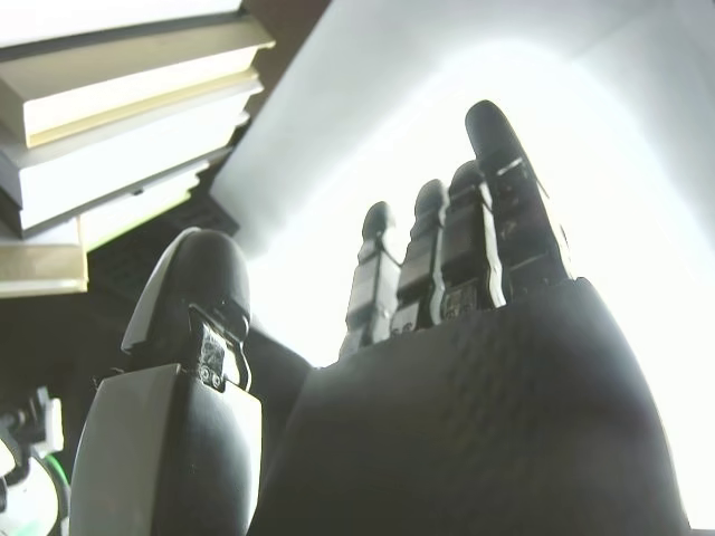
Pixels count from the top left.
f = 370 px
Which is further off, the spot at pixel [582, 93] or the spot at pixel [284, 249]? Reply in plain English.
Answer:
Of the spot at pixel [582, 93] and the spot at pixel [284, 249], the one farther from the camera is the spot at pixel [284, 249].
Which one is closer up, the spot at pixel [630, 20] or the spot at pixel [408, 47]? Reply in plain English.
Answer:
Checking the spot at pixel [630, 20] against the spot at pixel [408, 47], the one with less depth is the spot at pixel [630, 20].
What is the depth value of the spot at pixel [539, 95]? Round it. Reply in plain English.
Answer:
The camera sees the spot at pixel [539, 95] at a depth of 0.35 m.
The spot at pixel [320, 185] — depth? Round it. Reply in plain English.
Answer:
Looking through the camera, the spot at pixel [320, 185] is about 0.50 m away.
